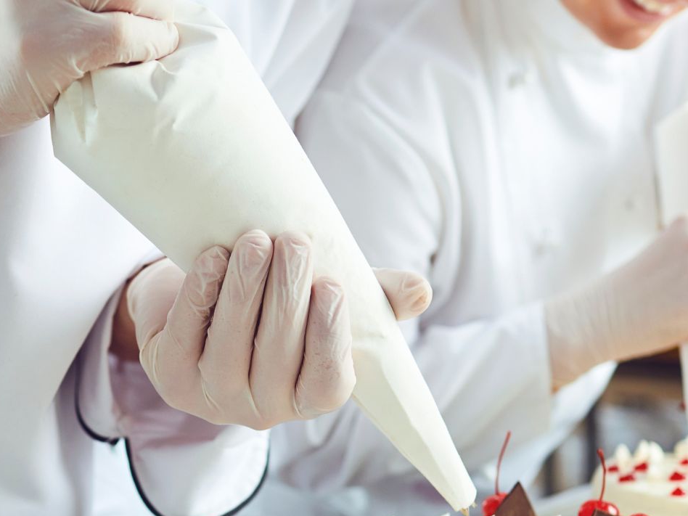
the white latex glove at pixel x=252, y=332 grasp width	9.8 centimetres
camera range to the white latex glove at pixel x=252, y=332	75.9 centimetres
